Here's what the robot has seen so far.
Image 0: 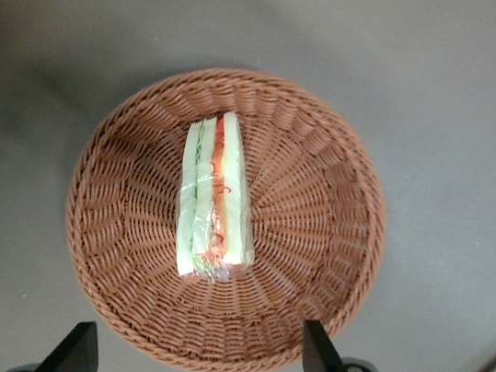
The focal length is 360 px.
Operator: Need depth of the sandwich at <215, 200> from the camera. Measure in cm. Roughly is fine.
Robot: 27
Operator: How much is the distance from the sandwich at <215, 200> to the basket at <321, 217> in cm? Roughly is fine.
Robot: 14
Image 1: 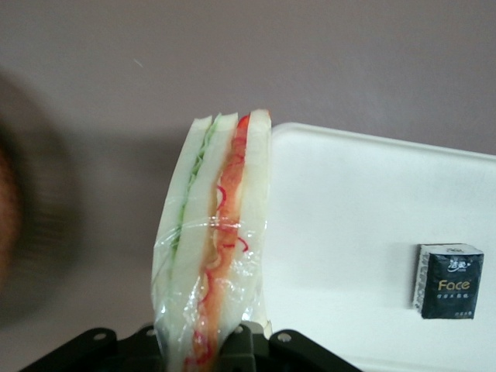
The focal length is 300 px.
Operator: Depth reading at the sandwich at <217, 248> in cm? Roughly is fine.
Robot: 12
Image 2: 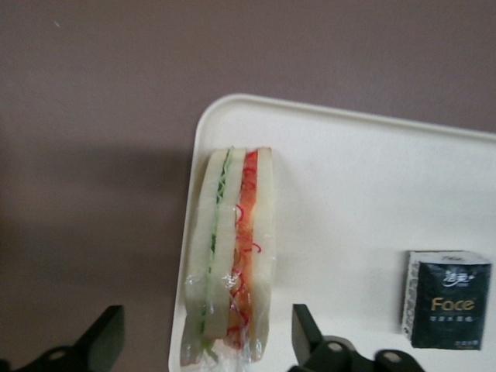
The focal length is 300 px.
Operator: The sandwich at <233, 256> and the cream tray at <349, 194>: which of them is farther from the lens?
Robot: cream tray
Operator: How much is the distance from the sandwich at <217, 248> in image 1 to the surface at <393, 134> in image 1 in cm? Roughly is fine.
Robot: 25
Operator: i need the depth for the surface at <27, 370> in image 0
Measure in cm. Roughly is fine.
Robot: 10
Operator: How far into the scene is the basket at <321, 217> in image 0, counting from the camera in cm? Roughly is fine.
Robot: 37
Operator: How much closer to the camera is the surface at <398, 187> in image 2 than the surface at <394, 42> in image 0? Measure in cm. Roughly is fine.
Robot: 11
